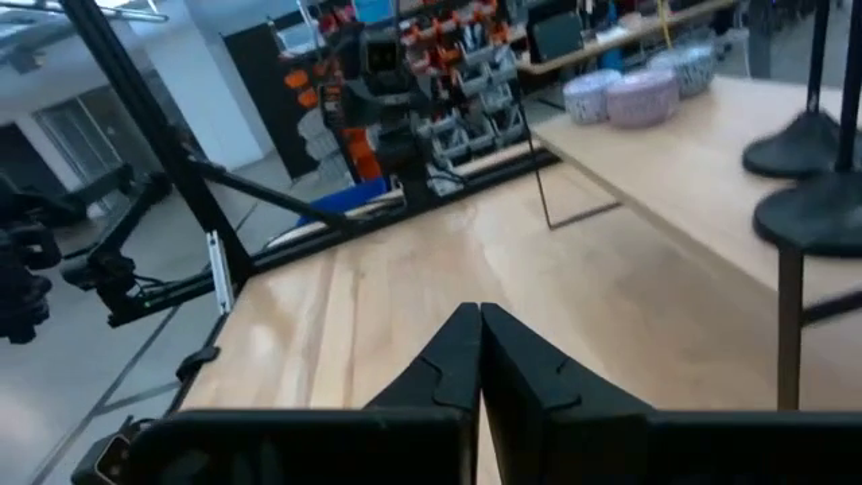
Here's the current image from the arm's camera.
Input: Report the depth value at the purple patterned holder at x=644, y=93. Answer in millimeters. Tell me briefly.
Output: The z-distance from the camera to the purple patterned holder at x=644, y=93 is 396 millimeters.
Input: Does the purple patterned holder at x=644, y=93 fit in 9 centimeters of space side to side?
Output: yes
